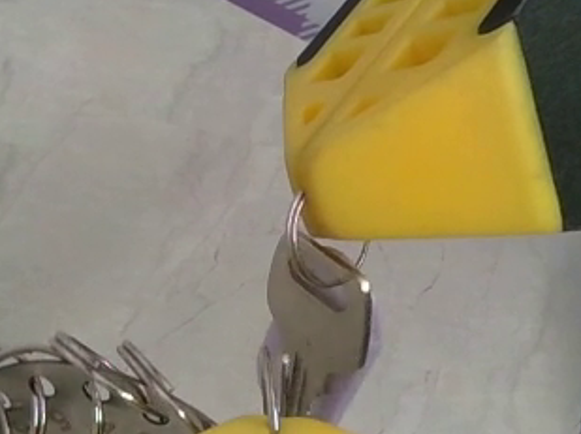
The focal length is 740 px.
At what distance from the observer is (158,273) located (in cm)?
43.5

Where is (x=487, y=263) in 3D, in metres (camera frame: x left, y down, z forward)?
(-0.144, 0.034, 0.545)

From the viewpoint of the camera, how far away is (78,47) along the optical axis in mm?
569

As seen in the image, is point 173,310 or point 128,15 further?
point 128,15

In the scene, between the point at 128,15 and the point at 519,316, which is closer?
the point at 519,316

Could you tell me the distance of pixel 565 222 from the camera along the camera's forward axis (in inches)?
4.63

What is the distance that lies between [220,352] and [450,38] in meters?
0.316

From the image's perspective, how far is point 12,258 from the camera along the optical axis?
406mm

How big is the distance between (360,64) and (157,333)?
0.990ft

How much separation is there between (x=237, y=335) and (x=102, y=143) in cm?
17.1

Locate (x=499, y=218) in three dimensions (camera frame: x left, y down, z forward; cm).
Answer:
(-3.2, 0.0, 11.6)

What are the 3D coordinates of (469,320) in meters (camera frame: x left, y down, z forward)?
(-0.117, 0.068, 0.493)

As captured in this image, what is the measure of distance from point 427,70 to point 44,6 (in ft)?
1.813

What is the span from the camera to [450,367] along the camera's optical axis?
458mm

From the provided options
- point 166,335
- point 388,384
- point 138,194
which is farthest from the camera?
point 138,194

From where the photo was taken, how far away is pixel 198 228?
47.2 centimetres

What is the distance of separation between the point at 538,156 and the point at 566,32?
0.072 ft

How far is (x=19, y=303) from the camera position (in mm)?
387

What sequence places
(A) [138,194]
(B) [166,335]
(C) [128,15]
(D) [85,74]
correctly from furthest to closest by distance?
(C) [128,15] > (D) [85,74] > (A) [138,194] > (B) [166,335]

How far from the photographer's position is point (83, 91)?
53.3cm

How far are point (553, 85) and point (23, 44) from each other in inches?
20.11

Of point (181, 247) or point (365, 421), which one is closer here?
point (365, 421)

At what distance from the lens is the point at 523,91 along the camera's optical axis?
11.0cm
